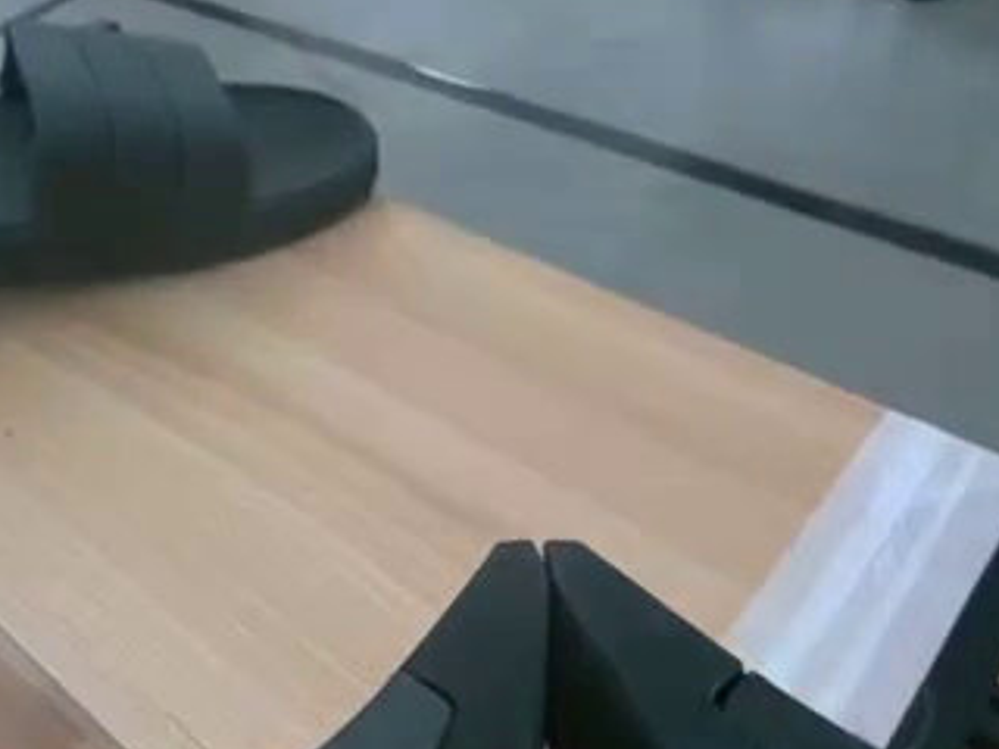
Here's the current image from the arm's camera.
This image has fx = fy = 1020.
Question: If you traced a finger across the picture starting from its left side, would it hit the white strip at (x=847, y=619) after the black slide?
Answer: Yes.

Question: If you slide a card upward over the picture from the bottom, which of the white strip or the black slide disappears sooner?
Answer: The white strip.

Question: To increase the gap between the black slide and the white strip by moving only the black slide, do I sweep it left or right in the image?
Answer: Left.

